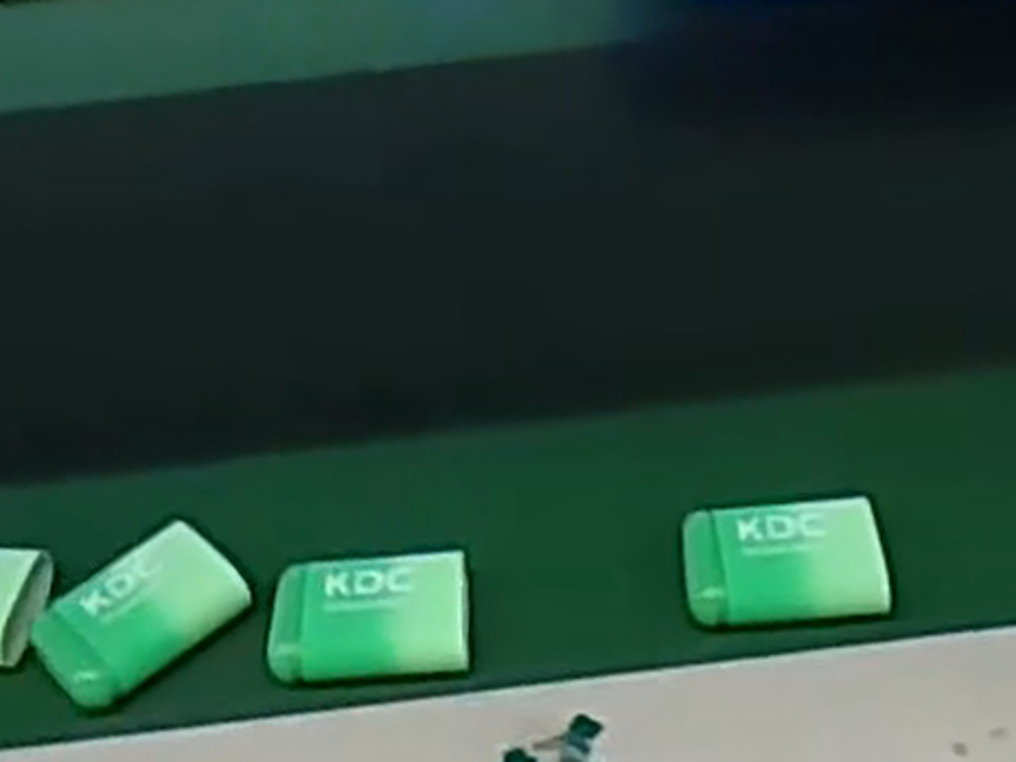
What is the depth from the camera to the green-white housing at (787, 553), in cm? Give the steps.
Edge pixels: (683, 572), (885, 553)
True span across the line of sight ≈ 5.3 cm
Span in the image = √((885 - 683)² + (572 - 553)²) = 203 px
Focal length ≈ 1690 px
Depth = focal length · true span / span in the image = 1690 · 5.3 / 203 = 44.1 cm
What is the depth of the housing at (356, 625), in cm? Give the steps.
Edge pixels: (268, 628), (470, 612)
True span across the line of sight ≈ 5.2 cm
Span in the image = √((470 - 268)² + (628 - 612)²) = 203 px
Depth = focal length · true span / span in the image = 1690 · 5.2 / 203 = 43.3 cm
